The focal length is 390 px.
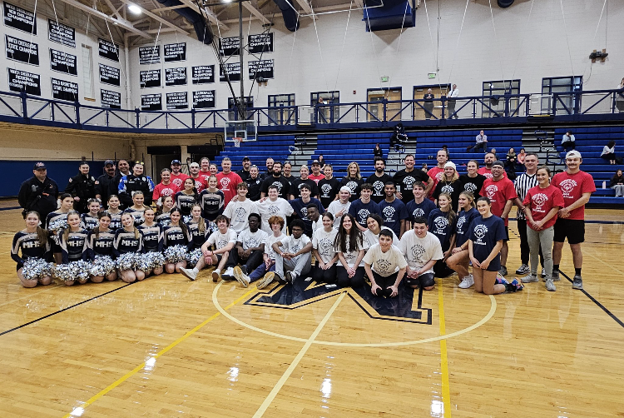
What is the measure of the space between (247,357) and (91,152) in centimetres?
2094

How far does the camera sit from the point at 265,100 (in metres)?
21.5

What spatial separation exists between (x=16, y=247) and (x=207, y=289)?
9.67 ft

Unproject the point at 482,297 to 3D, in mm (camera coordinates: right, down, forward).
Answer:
(2297, 1190, 5184)

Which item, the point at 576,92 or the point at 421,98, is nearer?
the point at 576,92

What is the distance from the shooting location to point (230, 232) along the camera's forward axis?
649 centimetres

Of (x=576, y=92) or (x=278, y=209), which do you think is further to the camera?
(x=576, y=92)

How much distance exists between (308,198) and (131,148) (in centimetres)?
1967

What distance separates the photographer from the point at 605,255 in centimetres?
748

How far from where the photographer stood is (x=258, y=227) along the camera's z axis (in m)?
6.57

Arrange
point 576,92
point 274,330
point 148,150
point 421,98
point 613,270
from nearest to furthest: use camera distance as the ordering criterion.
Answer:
point 274,330, point 613,270, point 576,92, point 421,98, point 148,150

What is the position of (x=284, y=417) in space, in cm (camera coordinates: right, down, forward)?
(-20, 148, 274)

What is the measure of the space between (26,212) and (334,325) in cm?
614

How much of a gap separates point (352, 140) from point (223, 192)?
11455 mm

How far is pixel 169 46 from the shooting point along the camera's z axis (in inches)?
886

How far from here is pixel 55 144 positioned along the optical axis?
18.9 meters

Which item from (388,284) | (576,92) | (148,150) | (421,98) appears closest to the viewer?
(388,284)

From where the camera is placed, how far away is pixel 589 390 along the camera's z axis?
3033 millimetres

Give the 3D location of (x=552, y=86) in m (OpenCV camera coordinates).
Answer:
(10.70, -5.45, 17.14)

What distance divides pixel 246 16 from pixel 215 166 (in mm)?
15697

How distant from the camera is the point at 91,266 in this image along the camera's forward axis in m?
5.87

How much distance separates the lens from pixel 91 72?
20.5m
